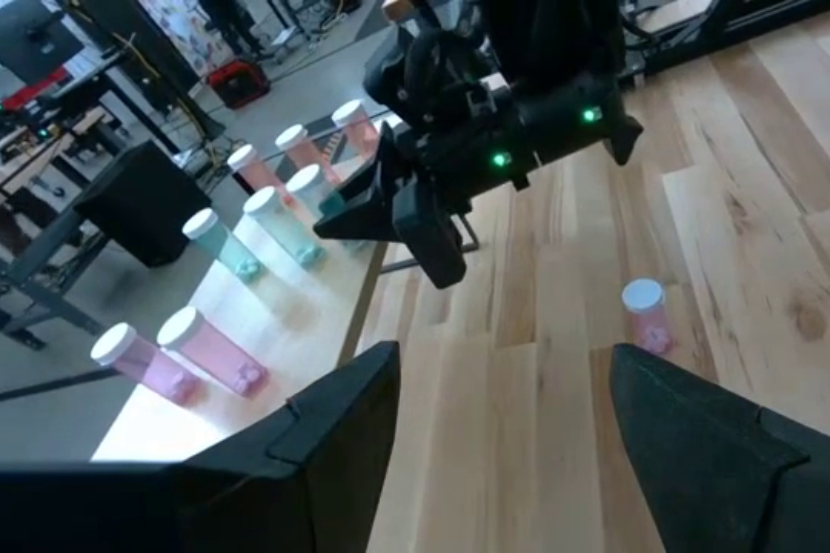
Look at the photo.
The z-distance from the camera to the pink bottle located at x=125, y=352 is 11.9 in.
From the hand's current position, the pink bottle located at x=125, y=352 is to the left.
